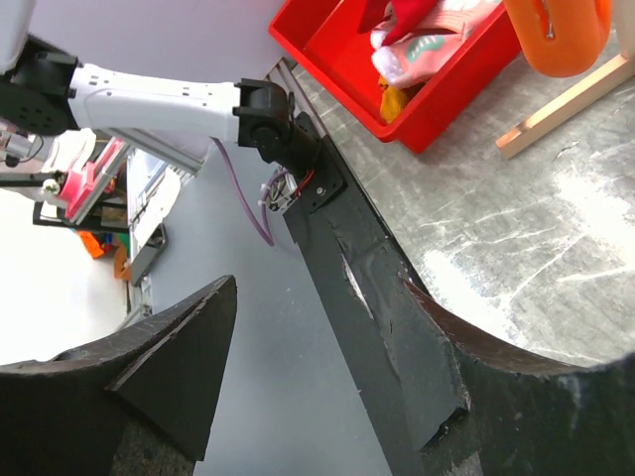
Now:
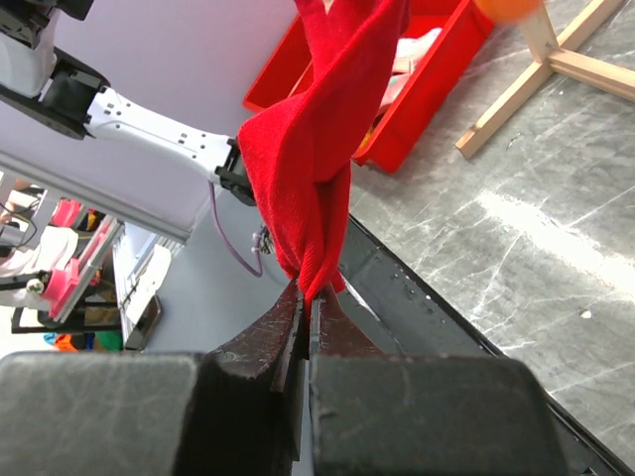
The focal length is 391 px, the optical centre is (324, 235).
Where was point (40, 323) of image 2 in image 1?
[59, 219]
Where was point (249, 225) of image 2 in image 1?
[260, 172]
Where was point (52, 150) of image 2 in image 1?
hidden
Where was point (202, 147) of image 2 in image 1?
[210, 94]
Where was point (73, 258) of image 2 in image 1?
[90, 161]
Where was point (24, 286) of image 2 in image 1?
[40, 185]
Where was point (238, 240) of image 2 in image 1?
[248, 185]
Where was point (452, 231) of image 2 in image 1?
[469, 242]
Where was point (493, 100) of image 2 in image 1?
[555, 92]
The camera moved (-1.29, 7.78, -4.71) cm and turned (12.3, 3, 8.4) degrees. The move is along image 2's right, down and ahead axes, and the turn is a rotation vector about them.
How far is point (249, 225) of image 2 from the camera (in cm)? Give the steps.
Match in image 1: (260, 172)
Lens distortion: small
With the camera's turn undone = (260, 172) rotated by (-12.3, -3, -8.4) degrees = (237, 268)
Parallax in y = 268 - 225 = 43 px
Pixels from centre = 268 - 235 = 33 px
Depth = (focal length · move down - pixels from centre · move ahead) / parallax = (391 · 7.78 - 33 · (-4.71)) / 43 = (3041.98 - (-155.43)) / 43 = 3197.41 / 43 = 74.4 cm
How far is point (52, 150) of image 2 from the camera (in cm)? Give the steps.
Match in image 1: hidden, so can't triangulate
Estimated depth ≈ 71.4 cm
